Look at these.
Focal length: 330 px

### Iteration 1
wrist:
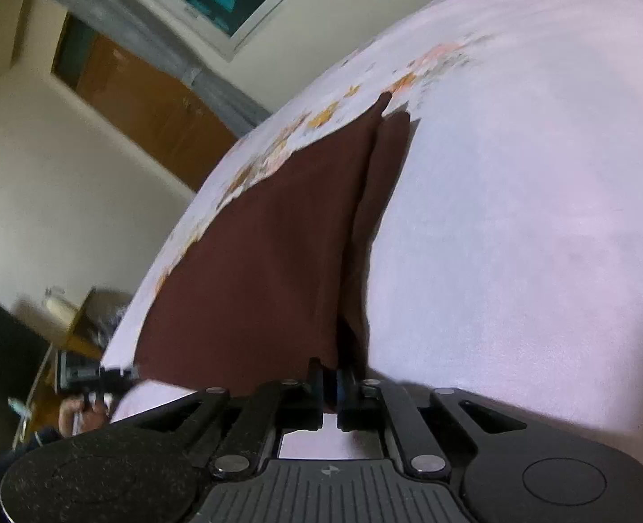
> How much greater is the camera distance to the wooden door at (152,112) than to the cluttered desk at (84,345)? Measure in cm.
56.1

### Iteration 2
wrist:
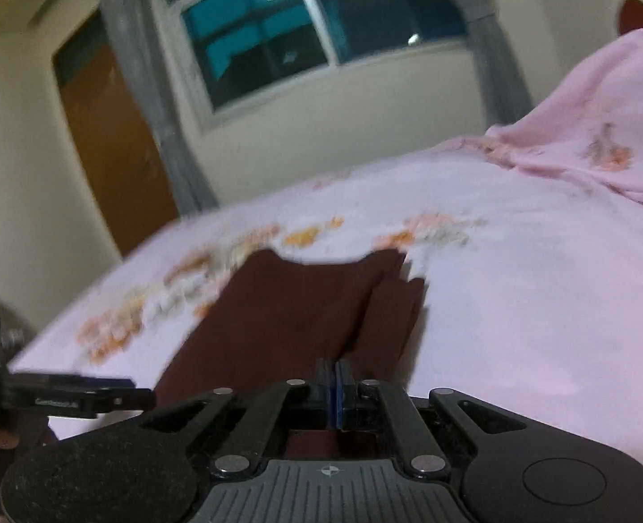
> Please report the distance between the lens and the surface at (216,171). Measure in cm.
192.0
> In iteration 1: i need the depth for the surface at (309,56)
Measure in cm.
156.6
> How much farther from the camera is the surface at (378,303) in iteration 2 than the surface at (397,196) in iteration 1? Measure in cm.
8.1

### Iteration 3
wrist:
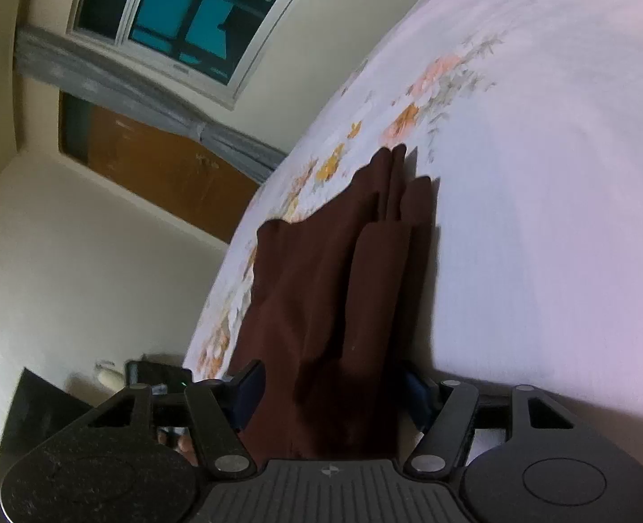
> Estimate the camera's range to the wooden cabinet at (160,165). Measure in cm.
220.3
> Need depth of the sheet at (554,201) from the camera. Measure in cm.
10.4
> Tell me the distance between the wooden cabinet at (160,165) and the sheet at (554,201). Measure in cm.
255.6
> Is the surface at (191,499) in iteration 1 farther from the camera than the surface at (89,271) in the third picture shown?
No.
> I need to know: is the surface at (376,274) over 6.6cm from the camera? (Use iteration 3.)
Yes.
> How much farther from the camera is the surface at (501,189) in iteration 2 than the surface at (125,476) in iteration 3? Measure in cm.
40.1
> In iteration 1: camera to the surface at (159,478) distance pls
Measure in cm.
4.6
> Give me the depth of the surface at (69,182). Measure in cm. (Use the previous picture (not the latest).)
204.2
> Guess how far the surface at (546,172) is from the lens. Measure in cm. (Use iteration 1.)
11.5
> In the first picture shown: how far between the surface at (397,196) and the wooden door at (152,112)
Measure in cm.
252.0
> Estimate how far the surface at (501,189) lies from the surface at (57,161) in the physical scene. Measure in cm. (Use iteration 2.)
286.7
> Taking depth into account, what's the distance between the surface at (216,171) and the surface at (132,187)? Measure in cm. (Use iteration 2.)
73.0
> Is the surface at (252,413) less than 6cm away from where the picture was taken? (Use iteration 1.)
No.
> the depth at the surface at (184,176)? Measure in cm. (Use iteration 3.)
225.4
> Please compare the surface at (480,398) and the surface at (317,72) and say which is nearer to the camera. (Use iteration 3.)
surface at (480,398)
